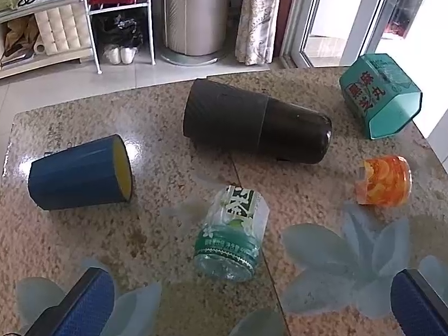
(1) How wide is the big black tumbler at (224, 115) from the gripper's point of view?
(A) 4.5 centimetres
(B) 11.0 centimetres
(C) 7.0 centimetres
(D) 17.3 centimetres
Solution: C
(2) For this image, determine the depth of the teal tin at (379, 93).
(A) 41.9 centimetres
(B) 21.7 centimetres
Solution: A
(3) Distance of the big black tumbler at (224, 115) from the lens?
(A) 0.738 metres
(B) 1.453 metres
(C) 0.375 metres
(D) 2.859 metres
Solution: C
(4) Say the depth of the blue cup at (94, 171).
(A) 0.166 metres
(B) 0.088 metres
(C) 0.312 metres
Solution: C
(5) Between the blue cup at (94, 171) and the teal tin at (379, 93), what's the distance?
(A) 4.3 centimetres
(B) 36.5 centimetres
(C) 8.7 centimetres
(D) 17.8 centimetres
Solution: B
